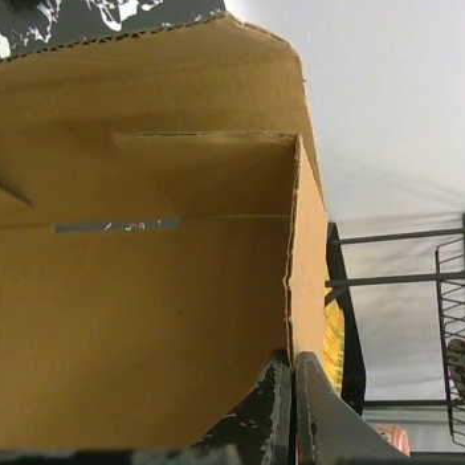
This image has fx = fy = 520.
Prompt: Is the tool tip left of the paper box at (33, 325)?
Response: no

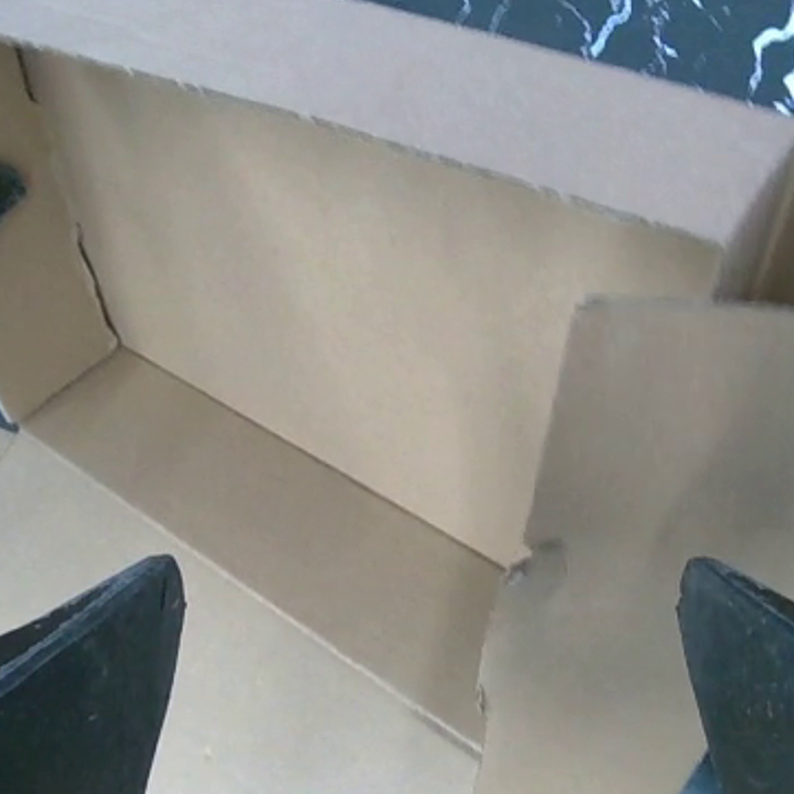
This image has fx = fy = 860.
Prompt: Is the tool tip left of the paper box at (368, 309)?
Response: no

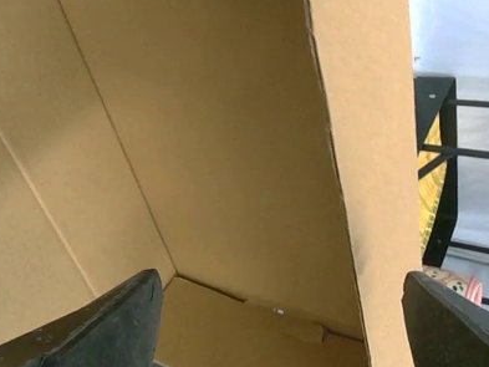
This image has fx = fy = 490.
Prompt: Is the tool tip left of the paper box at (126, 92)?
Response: no

